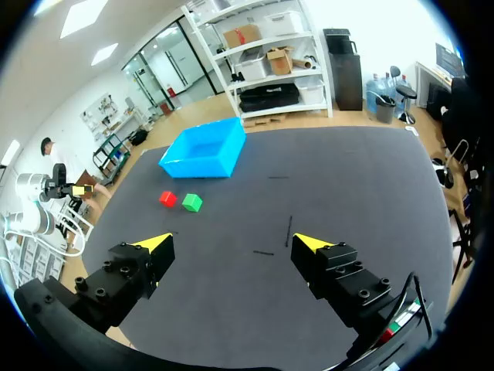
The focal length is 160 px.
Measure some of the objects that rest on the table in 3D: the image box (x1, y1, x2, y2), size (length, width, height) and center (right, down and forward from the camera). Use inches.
green cube: [182, 194, 202, 213], [1.4, 1.3, 1.1], [-4.9, 1.7, 14.4] in

